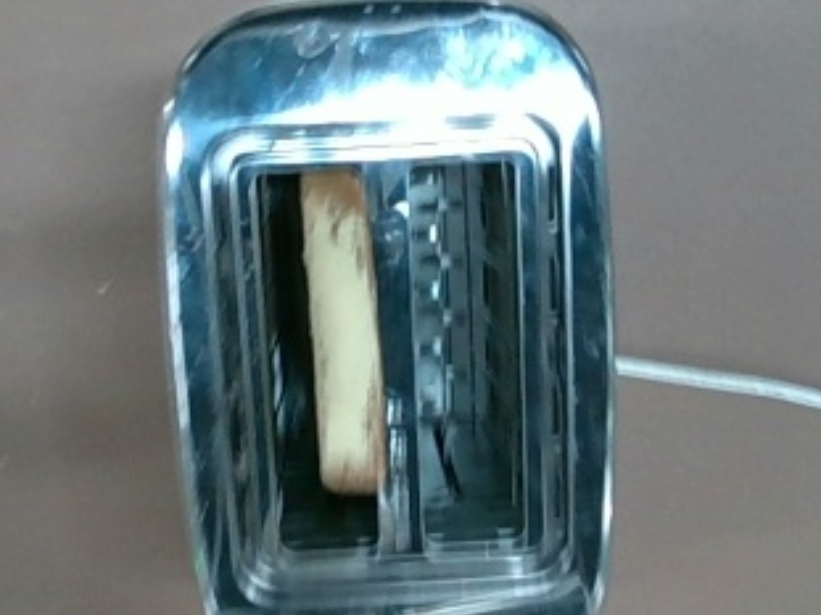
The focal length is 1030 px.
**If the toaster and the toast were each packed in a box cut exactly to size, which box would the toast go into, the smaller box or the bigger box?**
the smaller box

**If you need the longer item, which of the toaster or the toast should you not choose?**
the toast

